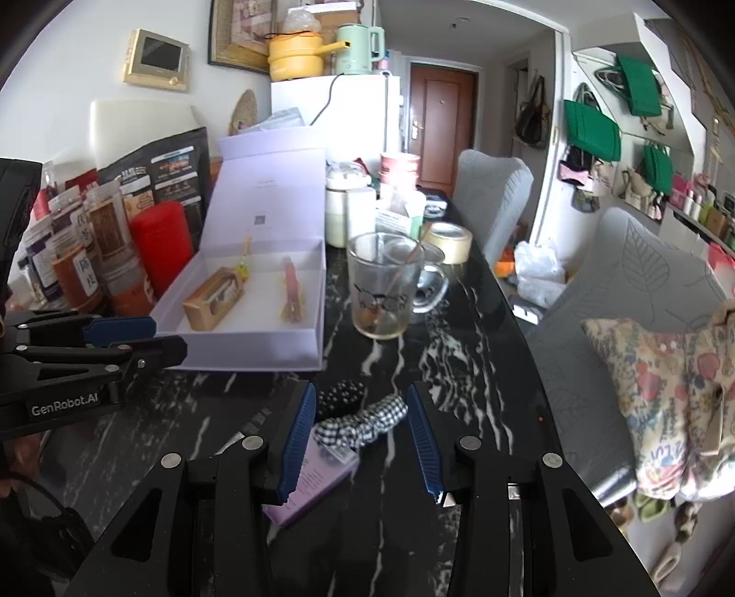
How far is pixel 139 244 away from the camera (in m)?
0.328

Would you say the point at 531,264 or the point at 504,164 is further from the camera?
the point at 531,264

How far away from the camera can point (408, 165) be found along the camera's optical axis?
52.1 cm

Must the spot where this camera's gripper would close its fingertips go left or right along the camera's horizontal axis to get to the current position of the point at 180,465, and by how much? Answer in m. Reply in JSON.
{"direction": "left", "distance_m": 0.053}

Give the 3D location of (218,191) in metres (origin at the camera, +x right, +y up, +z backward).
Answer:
(-0.274, 0.235, -0.459)

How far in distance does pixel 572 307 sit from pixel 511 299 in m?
1.250

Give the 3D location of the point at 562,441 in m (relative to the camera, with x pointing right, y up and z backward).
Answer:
(0.316, -0.201, -0.328)

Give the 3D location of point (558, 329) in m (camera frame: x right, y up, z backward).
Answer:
(0.377, -0.030, -0.445)

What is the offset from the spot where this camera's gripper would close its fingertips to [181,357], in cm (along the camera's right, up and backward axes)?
(-11.2, 0.9, -1.9)

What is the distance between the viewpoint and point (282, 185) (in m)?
0.465

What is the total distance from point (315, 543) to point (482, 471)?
0.180m

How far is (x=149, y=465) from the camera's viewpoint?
0.623 feet

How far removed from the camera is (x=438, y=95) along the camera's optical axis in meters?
2.785

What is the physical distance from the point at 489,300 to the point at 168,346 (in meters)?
0.424

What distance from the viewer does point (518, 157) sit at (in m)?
2.183

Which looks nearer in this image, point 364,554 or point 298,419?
point 298,419

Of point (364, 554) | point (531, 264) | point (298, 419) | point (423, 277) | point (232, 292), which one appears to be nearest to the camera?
point (298, 419)

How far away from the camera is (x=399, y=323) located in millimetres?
330

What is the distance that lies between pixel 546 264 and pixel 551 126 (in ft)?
3.162

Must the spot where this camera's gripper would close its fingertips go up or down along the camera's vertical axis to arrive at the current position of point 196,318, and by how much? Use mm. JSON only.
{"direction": "up", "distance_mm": 31}

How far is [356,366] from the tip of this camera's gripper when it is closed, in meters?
0.183

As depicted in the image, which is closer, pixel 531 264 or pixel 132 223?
pixel 132 223

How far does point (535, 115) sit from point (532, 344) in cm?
199.4

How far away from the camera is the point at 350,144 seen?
3.116 feet

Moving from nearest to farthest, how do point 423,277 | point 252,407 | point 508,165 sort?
point 252,407 → point 423,277 → point 508,165

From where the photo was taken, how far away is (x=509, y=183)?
48.9 cm

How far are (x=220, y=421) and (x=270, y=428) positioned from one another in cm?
20.8
